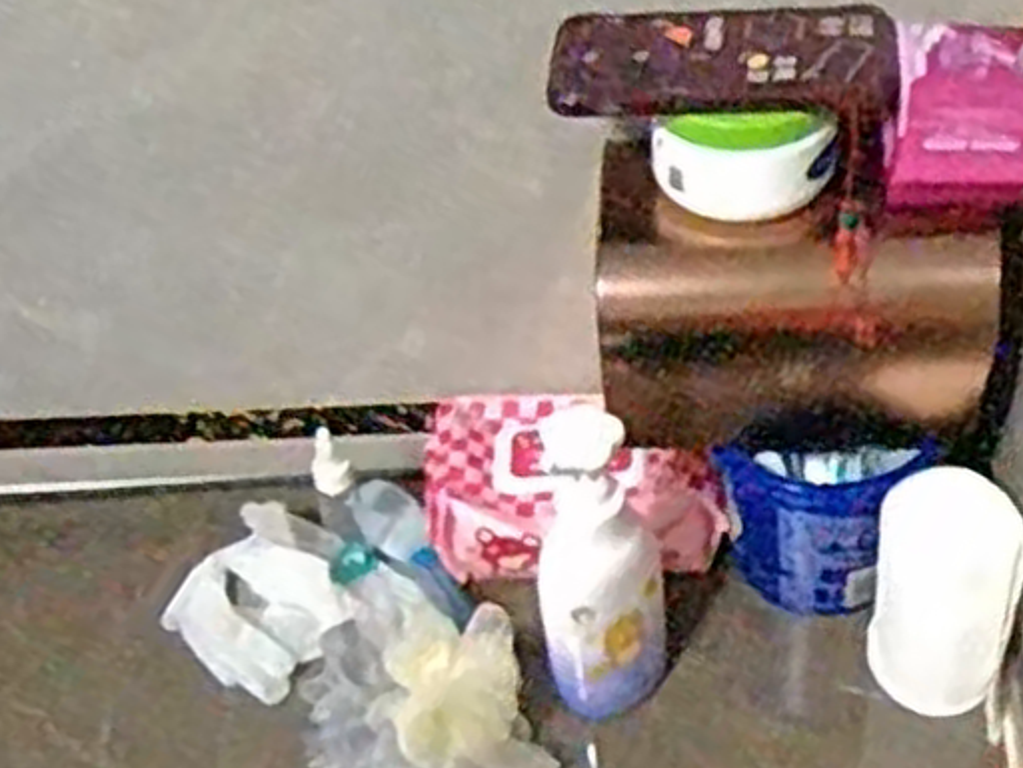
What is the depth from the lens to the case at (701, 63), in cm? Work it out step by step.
Edges: (549, 63), (899, 63)
Real span across the line of sight ≈ 16.9 cm
Span in the image = 899 - 549 = 350 px
Focal length ≈ 1430 px
Depth = focal length * real span / span in the image = 1430 * 16.9 / 350 = 69.0 cm
